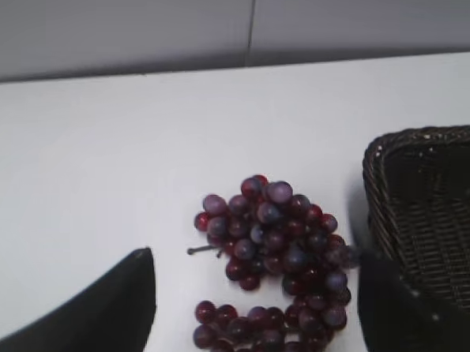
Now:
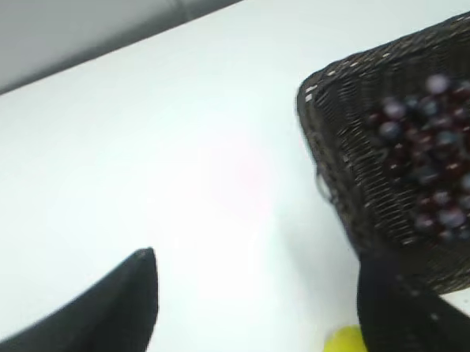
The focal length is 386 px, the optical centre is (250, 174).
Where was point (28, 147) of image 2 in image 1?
out of view
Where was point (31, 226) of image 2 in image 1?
out of view
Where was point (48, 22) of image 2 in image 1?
out of view
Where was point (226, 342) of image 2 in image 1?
out of view
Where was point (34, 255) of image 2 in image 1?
out of view
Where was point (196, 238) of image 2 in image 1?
hidden
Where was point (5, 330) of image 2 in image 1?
out of view
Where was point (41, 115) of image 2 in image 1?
out of view
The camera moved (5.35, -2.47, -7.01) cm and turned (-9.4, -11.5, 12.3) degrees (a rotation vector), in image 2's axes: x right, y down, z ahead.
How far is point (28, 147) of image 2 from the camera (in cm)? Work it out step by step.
Same point in image 1: out of view, so can't triangulate
Estimated depth: about 43.4 cm
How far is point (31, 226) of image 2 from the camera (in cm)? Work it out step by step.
Same point in image 1: out of view, so can't triangulate
Estimated depth: about 42.0 cm
